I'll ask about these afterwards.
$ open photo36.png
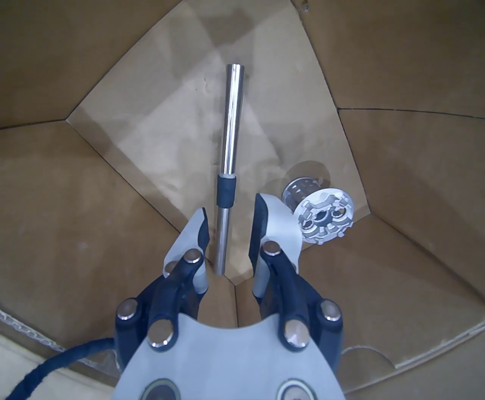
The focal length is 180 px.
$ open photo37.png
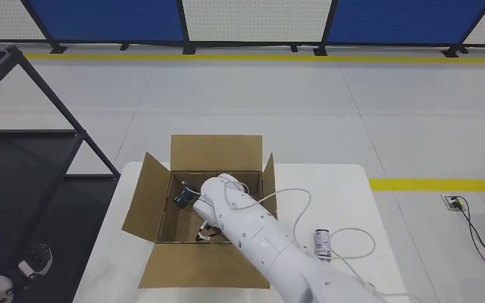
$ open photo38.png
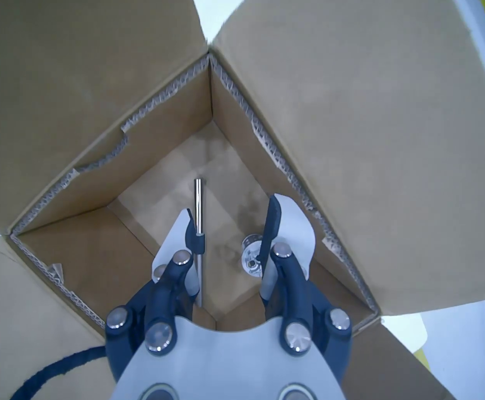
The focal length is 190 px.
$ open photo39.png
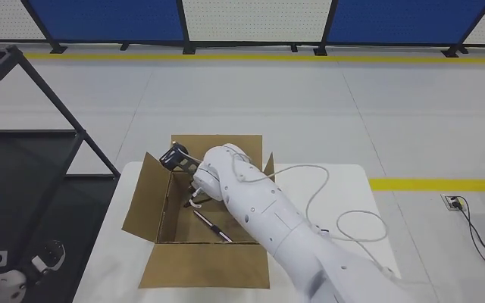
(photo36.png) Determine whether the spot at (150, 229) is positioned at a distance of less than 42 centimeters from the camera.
Yes.
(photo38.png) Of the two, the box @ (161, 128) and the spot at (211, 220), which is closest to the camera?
The box @ (161, 128).
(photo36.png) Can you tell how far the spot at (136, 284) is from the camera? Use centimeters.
About 14.0 centimeters.
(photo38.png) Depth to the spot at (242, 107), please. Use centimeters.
About 14.3 centimeters.
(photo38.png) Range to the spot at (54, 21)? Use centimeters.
About 6.5 centimeters.
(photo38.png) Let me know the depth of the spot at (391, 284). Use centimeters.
About 17.6 centimeters.
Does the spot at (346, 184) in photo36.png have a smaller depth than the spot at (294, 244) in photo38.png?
No.
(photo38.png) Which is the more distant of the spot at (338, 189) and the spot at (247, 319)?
The spot at (247, 319).
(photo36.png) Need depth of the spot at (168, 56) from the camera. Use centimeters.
About 14.9 centimeters.
